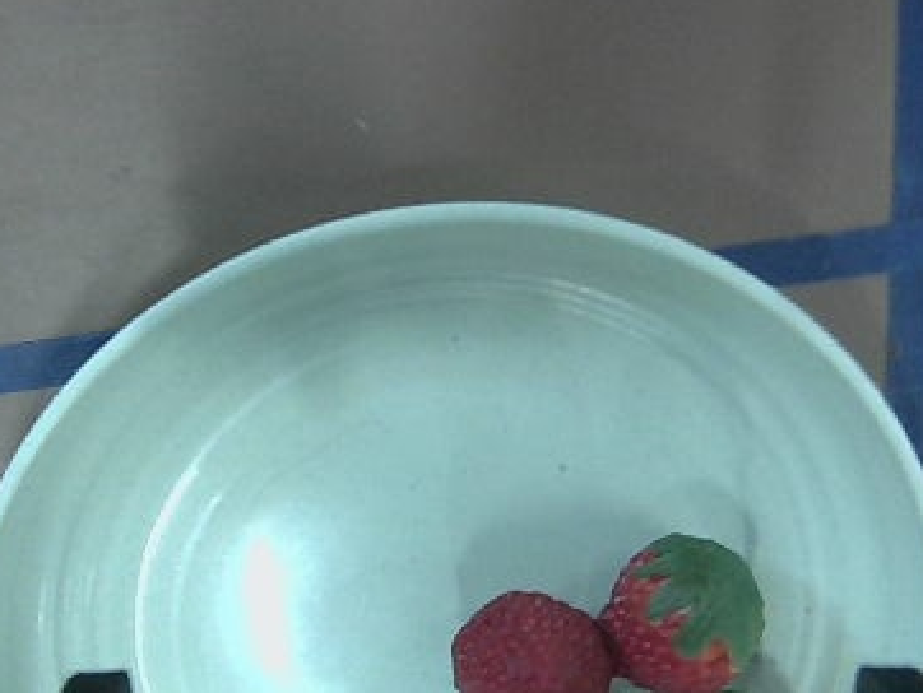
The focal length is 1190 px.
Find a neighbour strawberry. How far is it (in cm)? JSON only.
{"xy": [682, 617], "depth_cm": 22.9}
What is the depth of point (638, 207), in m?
0.230
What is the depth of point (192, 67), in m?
0.217
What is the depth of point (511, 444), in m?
0.241
